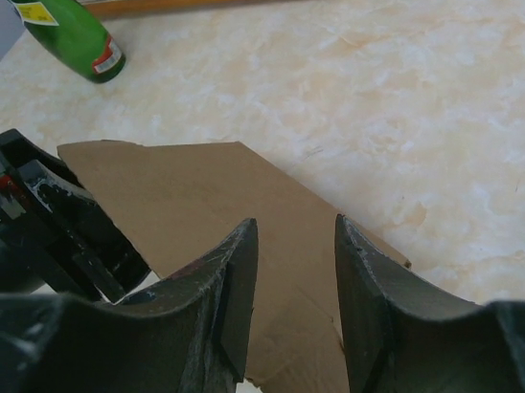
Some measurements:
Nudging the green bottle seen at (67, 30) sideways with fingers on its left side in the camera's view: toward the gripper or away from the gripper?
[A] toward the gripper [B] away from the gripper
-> A
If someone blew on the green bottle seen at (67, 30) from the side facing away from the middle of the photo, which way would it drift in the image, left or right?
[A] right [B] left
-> A
